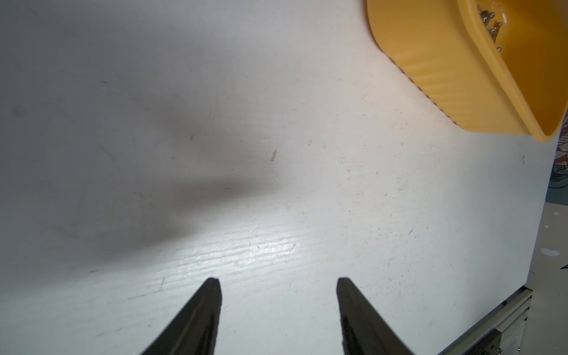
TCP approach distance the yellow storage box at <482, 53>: 67 millimeters.
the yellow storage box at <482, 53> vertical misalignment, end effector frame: Up by 94 millimeters.
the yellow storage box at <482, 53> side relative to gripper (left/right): Right.
